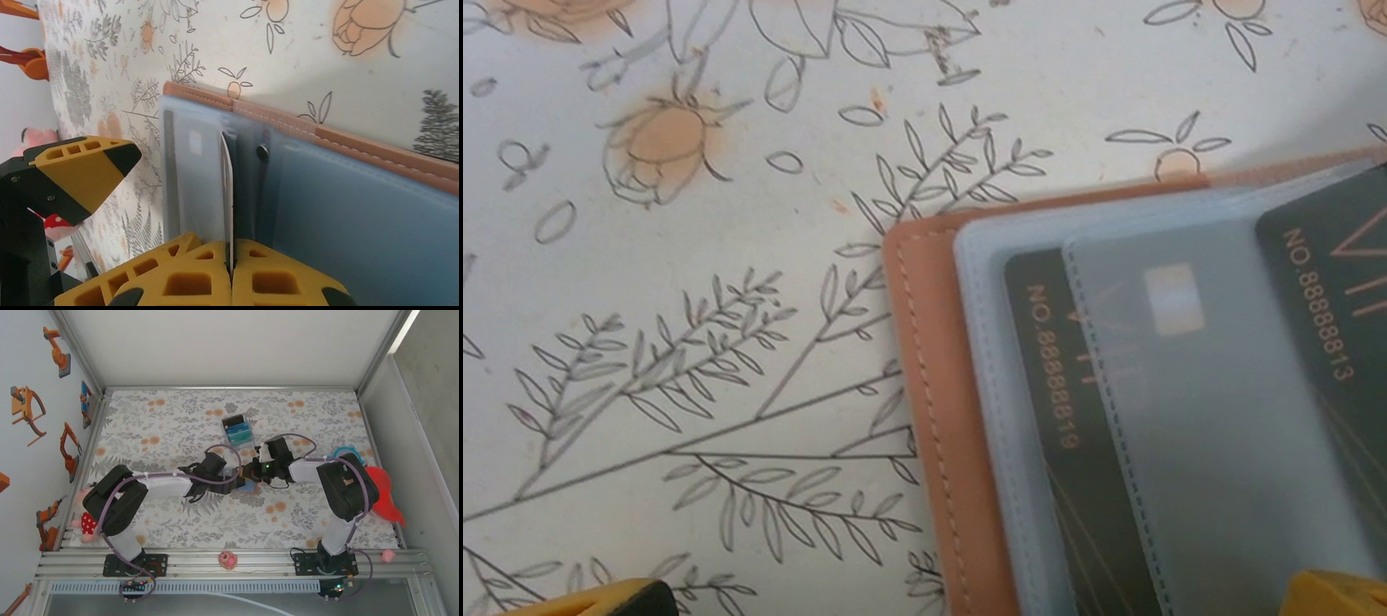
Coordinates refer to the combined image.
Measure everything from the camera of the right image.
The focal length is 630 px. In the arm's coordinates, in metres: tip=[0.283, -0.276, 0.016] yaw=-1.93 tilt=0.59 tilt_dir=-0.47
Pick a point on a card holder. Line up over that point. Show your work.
Card holder: pixel (939, 518)
Going straight down, the gripper lands at: (974, 598)
Gap right in the image: about -0.005 m
Gap up in the image: about 0.012 m
Image right, in the arm's axes = (cos(yaw), sin(yaw)) = (cos(-1.93), sin(-1.93)) = (-0.352, -0.936)
Image up, in the arm's axes = (-sin(yaw), cos(yaw)) = (0.936, -0.352)
Move = gap right * image right + gap up * image up = -0.005 * (-0.352, -0.936) + 0.012 * (0.936, -0.352) = (0.013, 0.000) m
Goal = tip + move = (0.283, -0.276) + (0.013, 0.000) = (0.296, -0.276) m
Distance to move = sqrt(0.013^2 + 0.000^2) = 0.013 m
Lined up before the move (within 0.02 m)? 0.013 < 0.02, so yes
